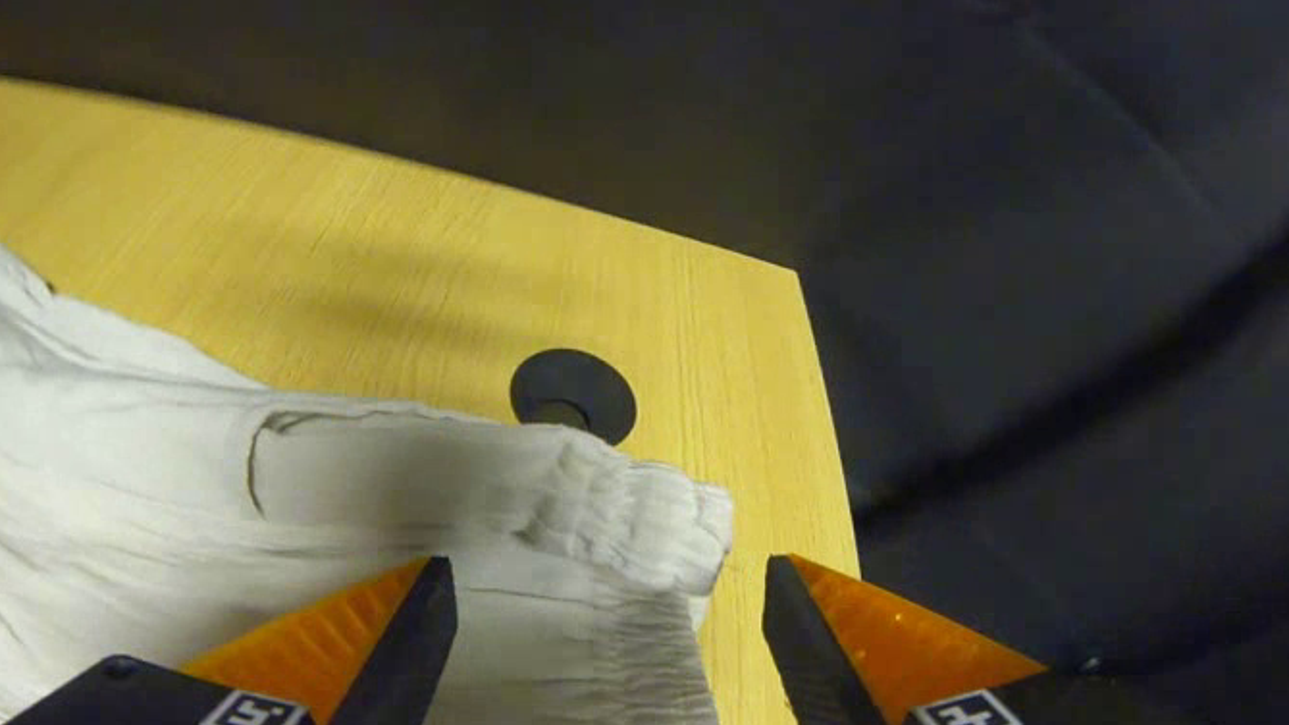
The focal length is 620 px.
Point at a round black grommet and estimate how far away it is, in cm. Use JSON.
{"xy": [571, 392], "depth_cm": 26.5}
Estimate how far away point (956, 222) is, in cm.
32.8
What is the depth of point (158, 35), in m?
0.258
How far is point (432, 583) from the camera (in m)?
0.128
